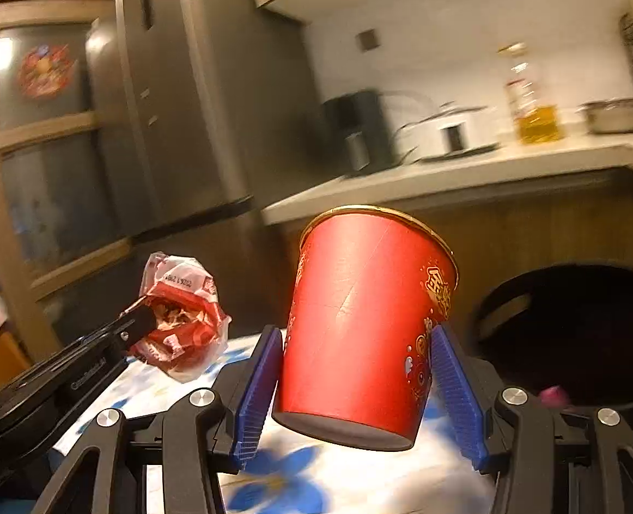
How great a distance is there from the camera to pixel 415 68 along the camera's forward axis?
1127mm

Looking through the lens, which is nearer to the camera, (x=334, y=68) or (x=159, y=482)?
(x=159, y=482)

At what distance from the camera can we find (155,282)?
0.721 ft

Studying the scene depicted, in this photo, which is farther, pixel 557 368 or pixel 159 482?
pixel 557 368

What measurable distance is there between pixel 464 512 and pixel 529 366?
8.45 inches

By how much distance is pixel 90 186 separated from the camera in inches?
48.38

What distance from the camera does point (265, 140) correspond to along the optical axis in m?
1.026

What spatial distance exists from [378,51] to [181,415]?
1428 millimetres

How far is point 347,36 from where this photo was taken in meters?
1.201

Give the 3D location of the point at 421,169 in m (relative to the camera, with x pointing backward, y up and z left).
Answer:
(-0.823, 0.227, -0.270)

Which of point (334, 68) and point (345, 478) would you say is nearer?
point (345, 478)

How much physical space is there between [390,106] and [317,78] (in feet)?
1.198

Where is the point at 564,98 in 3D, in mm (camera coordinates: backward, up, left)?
(-884, 590, -892)

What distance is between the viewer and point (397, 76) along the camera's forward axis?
3.845 feet

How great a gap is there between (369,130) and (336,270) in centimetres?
108.3

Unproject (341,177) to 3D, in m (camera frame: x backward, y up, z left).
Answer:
(-1.244, 0.298, -0.090)

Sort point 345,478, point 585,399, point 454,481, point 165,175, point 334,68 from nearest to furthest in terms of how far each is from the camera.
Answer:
point 454,481 < point 345,478 < point 585,399 < point 165,175 < point 334,68

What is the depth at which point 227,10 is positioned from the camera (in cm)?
86.5

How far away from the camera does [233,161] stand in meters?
0.908

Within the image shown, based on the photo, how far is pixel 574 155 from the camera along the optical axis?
536 mm

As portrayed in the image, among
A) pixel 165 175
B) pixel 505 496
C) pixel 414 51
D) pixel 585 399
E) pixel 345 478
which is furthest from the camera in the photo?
pixel 414 51

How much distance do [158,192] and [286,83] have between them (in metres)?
0.605

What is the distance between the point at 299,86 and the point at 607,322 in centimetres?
127.2
